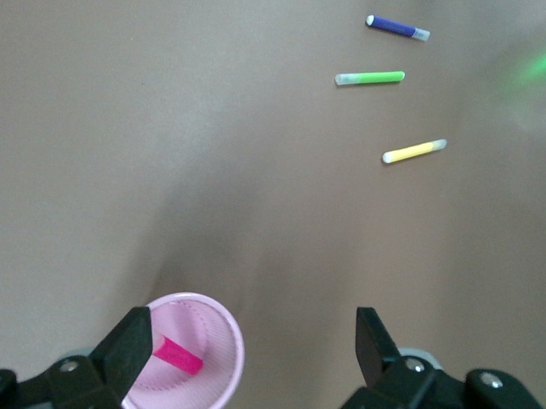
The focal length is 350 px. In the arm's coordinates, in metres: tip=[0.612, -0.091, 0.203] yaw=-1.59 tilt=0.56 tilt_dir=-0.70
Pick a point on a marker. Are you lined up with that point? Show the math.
Marker: pixel (178, 356)
Where the gripper would land: (192, 325)
Error right in the image: about -0.019 m
Error up in the image: about -0.022 m
Image right, in the arm's axes = (cos(yaw), sin(yaw)) = (cos(-1.59), sin(-1.59)) = (-0.019, -1.000)
Image up, in the arm's axes = (-sin(yaw), cos(yaw)) = (1.000, -0.019)
Move = error right * image right + error up * image up = -0.019 * (-0.019, -1.000) + (-0.022) * (1.000, -0.019) = (-0.022, 0.019) m
Goal = tip + move = (0.612, -0.091) + (-0.022, 0.019) = (0.590, -0.072) m
Distance to move = sqrt((-0.022)^2 + 0.019^2) = 0.029 m
Lined up (within 0.02 m)? 0.029 >= 0.02, so no
